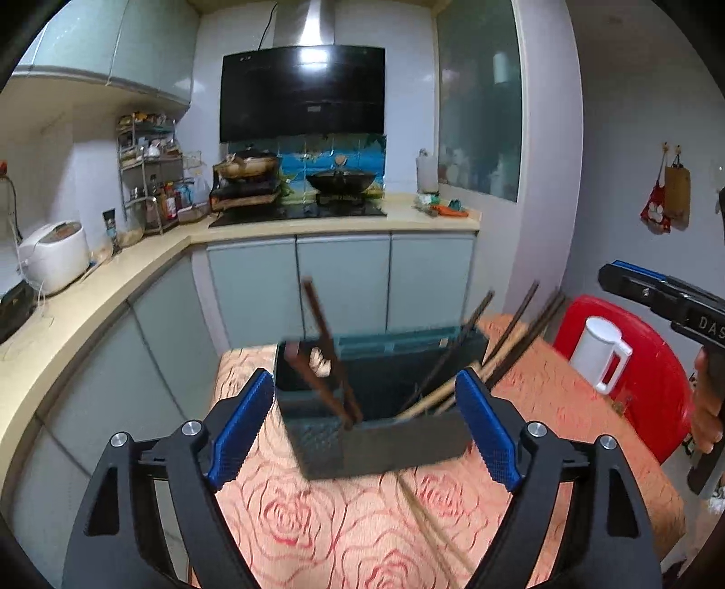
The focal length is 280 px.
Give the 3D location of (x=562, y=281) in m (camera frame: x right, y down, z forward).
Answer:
(1.758, -0.168, 1.985)

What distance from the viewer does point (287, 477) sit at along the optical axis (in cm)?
28.1

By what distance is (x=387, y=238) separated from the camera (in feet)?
3.497

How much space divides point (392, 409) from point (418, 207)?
1219 mm

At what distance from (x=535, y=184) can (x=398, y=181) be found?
0.881 m

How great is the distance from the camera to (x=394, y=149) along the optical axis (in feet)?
4.598

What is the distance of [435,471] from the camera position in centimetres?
29.0

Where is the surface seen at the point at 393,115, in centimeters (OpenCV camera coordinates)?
(17.9, -103.1, 130.4)

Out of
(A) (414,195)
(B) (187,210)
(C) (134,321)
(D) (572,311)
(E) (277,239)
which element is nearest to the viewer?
(C) (134,321)

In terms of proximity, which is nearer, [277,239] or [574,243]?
[277,239]

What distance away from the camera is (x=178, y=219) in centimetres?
110.5

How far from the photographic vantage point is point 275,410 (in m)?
0.378

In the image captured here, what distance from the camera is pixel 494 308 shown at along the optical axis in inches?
40.66

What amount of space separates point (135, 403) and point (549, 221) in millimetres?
1438

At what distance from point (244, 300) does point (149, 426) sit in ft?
2.144

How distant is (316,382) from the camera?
0.496ft

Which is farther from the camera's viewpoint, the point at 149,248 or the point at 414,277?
the point at 414,277
